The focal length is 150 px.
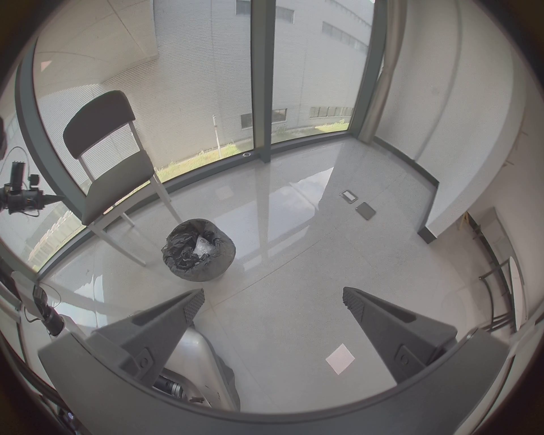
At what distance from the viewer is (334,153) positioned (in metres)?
1.414

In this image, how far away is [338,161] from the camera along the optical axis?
1.330 m

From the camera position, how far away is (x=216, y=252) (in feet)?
1.611

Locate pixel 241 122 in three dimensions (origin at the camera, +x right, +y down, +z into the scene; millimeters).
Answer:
(-236, -747, 1023)

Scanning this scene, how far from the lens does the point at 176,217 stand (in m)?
0.679

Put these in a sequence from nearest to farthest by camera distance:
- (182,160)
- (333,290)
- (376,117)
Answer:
(333,290), (182,160), (376,117)

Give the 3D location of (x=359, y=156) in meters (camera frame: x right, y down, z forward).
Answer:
(0.997, -0.694, 1.437)

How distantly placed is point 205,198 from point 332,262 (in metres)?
0.899

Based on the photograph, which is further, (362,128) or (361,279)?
(362,128)

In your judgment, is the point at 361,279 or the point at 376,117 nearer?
the point at 361,279

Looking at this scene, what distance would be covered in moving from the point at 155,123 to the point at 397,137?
261.7cm

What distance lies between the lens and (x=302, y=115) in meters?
1.257

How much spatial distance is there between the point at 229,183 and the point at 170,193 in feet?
1.549

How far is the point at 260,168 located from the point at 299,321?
1091 millimetres

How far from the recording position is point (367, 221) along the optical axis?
891 mm

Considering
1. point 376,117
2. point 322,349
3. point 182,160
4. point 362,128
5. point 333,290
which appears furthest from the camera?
point 362,128

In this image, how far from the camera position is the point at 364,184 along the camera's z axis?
44.43 inches

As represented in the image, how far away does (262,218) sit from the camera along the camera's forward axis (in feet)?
2.906

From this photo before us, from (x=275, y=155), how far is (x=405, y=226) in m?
1.249

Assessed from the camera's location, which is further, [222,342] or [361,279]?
[361,279]

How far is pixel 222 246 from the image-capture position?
51.9 cm

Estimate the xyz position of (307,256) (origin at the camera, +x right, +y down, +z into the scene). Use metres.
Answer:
(0.189, 0.203, 0.746)

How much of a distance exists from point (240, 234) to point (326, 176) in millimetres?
849
